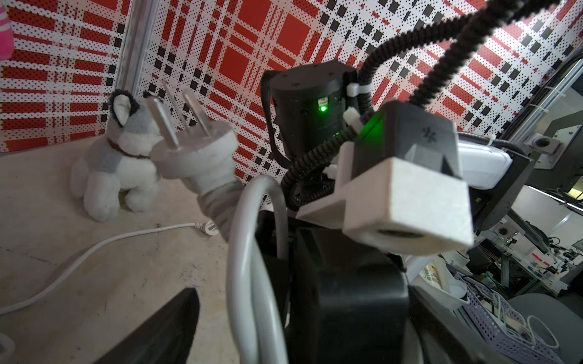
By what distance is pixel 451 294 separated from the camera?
75.4 cm

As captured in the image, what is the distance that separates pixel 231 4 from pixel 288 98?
57.9 centimetres

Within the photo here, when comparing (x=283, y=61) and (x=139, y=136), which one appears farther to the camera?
(x=283, y=61)

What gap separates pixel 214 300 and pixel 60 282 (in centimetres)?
21.6

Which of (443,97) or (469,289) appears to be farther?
(469,289)

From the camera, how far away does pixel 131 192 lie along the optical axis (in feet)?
1.537

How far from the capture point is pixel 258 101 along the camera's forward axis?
2.081ft

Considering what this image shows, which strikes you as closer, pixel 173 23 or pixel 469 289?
pixel 173 23

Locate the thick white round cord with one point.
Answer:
(252, 268)

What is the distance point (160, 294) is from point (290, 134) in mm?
371

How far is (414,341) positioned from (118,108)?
47.5cm

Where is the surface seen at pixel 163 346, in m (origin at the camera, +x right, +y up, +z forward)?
(-0.044, -0.053, 0.078)

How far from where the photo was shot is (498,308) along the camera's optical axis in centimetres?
88.4

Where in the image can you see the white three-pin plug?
(192, 152)

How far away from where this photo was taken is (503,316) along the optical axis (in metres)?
0.840

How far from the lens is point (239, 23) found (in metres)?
0.571

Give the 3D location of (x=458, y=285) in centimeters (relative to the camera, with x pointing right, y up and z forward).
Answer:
(63.0, -36.4, 79.7)

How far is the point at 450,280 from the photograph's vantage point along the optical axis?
2.635ft

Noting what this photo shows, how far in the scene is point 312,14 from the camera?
21.45 inches
